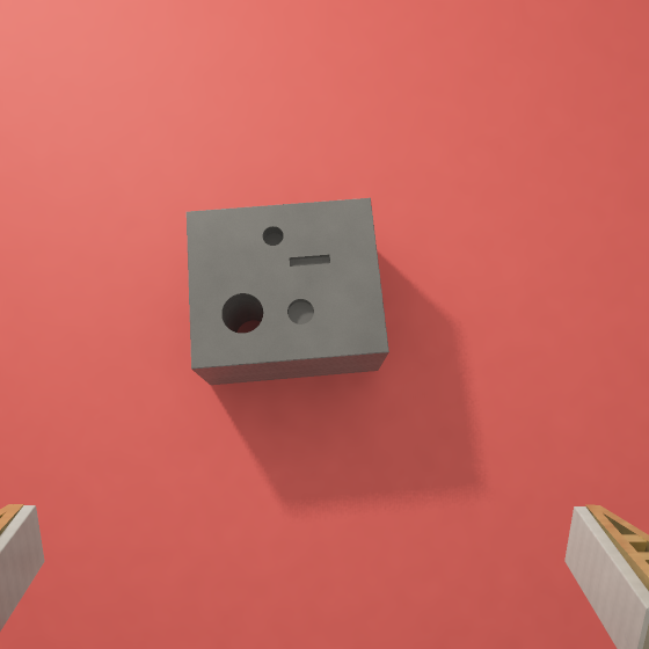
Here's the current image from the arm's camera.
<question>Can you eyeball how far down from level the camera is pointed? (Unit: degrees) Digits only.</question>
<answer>76</answer>
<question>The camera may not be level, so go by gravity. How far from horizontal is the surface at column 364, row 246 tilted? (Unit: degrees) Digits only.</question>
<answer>0</answer>
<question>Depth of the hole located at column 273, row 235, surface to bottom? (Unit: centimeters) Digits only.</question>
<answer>1</answer>
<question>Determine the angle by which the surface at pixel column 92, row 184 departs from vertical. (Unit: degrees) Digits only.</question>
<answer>90</answer>
